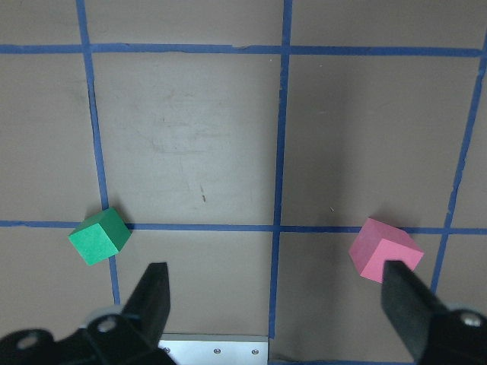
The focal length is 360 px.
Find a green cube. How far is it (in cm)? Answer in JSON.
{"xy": [99, 239], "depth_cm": 45.0}
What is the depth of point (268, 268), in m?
0.52
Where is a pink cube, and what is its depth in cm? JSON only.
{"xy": [381, 242], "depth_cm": 44.2}
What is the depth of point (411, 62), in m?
0.43
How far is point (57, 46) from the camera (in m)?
0.42
